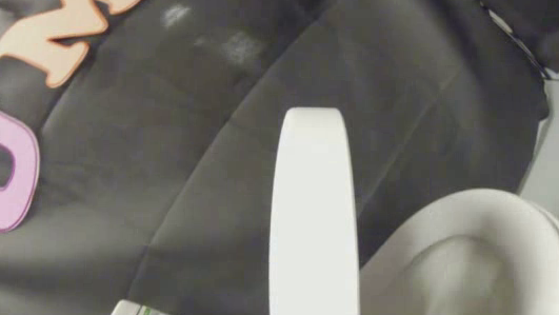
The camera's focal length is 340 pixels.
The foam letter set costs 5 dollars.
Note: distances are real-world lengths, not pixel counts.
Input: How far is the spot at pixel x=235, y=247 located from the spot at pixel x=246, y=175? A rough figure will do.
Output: 17 centimeters.
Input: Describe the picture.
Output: A long white piece extends up over a dark, creased sheet, with orange and purple letter shapes at the left and a pale rounded object at the lower right.
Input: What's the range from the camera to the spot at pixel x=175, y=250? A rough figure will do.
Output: 66 centimeters.
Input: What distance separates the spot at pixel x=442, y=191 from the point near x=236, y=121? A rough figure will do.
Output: 49 centimeters.
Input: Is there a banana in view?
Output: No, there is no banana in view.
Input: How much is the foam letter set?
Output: 5 dollars
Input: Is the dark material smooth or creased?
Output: Creased
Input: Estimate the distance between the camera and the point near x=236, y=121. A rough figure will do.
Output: 69 centimeters.
